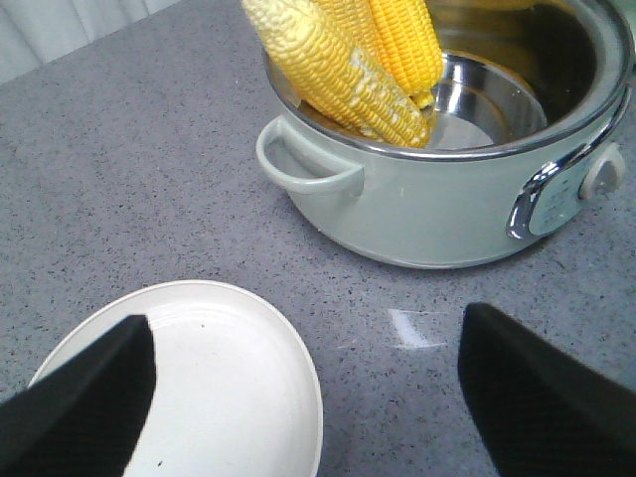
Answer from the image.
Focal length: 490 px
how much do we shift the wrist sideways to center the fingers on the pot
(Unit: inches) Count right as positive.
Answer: +7.2
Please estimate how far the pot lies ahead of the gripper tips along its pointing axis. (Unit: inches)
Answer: 11.5
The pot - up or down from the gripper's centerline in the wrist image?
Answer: up
